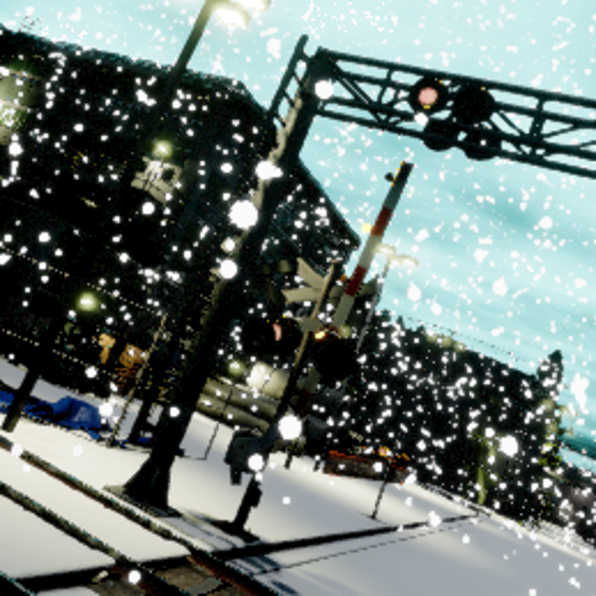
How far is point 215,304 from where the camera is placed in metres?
13.5

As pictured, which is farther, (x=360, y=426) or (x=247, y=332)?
(x=360, y=426)

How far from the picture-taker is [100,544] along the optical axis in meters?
9.66

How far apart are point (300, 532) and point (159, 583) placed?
792 cm

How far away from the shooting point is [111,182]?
31.3 m

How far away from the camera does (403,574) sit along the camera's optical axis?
64.7ft

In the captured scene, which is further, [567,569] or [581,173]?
[567,569]

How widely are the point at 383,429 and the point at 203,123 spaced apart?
147 ft

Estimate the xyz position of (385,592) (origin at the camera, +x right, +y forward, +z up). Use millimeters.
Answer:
(1705, 16581, -5640)

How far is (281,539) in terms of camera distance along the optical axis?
1543 cm

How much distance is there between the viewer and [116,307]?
3187 centimetres

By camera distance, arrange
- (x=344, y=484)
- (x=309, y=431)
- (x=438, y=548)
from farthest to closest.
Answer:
(x=309, y=431) → (x=344, y=484) → (x=438, y=548)

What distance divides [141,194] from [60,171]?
4494 millimetres

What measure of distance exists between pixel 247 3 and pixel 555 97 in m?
6.79

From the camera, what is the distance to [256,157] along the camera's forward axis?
13.7 metres

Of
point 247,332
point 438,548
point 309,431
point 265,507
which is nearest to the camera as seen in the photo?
point 247,332

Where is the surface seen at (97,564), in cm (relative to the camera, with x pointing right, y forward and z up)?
(-232, 920, -291)

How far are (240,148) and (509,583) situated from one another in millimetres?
21698

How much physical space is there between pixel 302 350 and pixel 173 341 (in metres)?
2.52

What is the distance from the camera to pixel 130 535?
36.3 ft

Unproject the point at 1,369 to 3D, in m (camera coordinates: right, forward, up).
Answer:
(-9.16, 23.26, -1.97)

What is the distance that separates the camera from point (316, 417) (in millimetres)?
43274

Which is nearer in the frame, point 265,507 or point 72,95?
point 265,507
